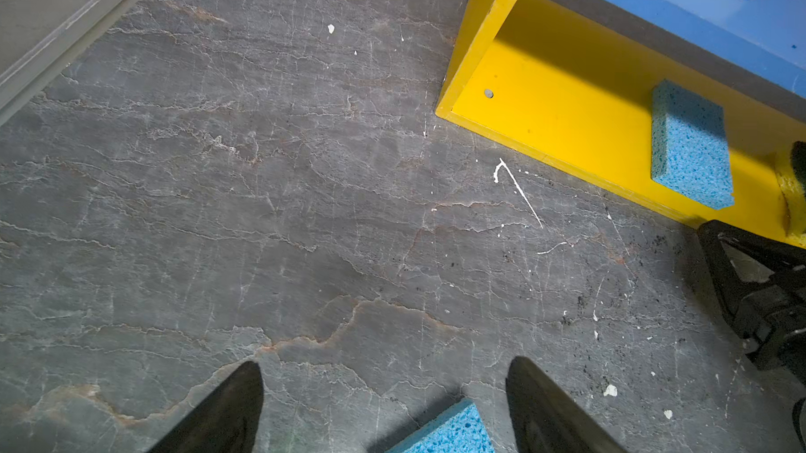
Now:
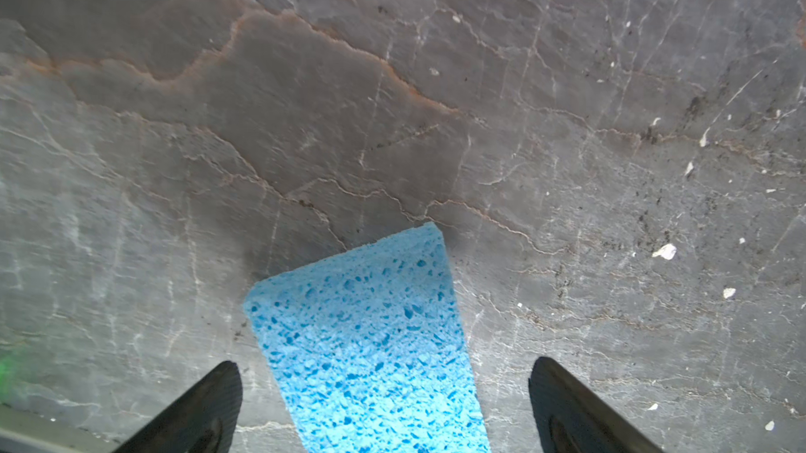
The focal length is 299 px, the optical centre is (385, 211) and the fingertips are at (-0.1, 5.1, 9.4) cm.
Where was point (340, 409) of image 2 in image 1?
out of view
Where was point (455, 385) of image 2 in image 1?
out of view
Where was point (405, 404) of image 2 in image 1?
out of view
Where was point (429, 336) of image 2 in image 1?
out of view
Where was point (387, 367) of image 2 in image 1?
out of view
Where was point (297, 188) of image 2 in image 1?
[388, 390]
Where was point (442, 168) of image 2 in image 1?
[463, 362]
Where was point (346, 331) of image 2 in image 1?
out of view
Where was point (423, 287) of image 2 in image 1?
[472, 443]
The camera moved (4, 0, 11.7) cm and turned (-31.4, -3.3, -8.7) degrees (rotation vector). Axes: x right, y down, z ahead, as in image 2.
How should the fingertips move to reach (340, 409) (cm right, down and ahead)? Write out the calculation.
Same point in image 1: out of view, so can't triangulate
Depth by eye ≈ 12.1 cm
Right of the camera ≈ -1.9 cm
Down from the camera ≈ 7.5 cm
From the fingertips = (right, down, depth) - fingertips = (-1.9, 7.5, 12.1) - (-0.1, 5.1, 9.4) = (-1.8, 2.4, 2.7) cm
Would closing now pinch that exact spot? no
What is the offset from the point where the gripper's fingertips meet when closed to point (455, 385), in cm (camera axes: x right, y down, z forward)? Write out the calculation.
Same point in image 1: out of view, so can't triangulate
Depth by eye ≈ 12.7 cm
Right of the camera ≈ 3.0 cm
Down from the camera ≈ 6.9 cm
From the fingertips = (right, down, depth) - fingertips = (3.0, 6.9, 12.7) - (-0.1, 5.1, 9.4) = (3.1, 1.8, 3.3) cm
Would closing now pinch that exact spot? no
